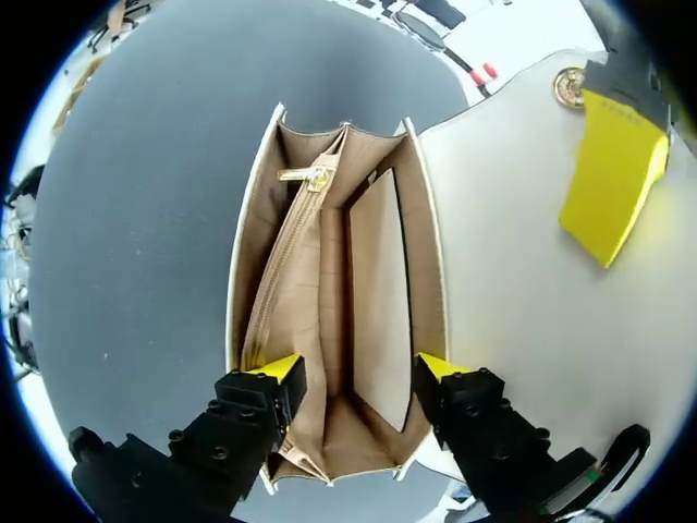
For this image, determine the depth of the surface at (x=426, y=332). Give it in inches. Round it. Close to 5 in.
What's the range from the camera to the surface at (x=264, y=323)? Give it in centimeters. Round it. Around 9 cm.
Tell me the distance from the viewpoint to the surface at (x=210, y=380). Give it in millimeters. 150 mm or so.
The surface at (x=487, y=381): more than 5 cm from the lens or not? yes
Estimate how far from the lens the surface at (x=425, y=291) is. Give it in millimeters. About 117 mm from the camera.
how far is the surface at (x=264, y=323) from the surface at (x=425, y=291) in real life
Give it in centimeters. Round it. Close to 8 cm.
